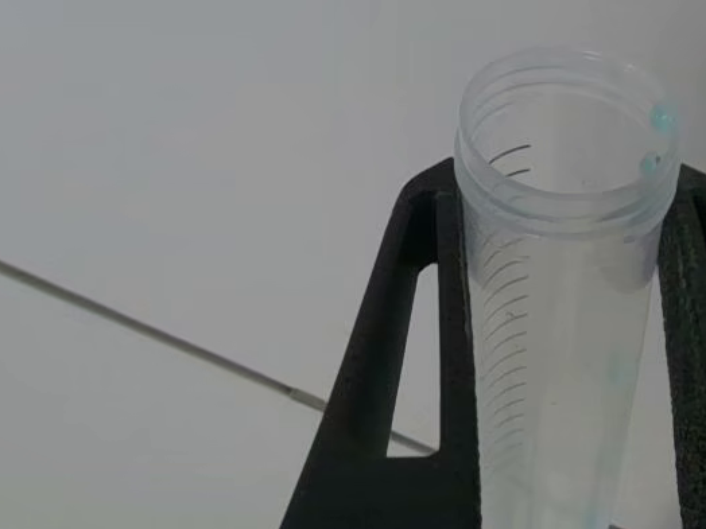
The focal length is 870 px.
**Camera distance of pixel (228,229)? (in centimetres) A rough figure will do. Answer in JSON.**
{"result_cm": 31}

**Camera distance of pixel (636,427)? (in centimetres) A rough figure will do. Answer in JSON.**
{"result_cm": 37}

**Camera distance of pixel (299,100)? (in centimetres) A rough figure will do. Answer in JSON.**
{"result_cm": 29}

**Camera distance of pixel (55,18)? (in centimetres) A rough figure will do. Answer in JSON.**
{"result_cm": 27}

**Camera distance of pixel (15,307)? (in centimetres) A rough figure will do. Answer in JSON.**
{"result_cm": 31}

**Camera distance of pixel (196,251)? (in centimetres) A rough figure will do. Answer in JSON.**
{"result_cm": 31}

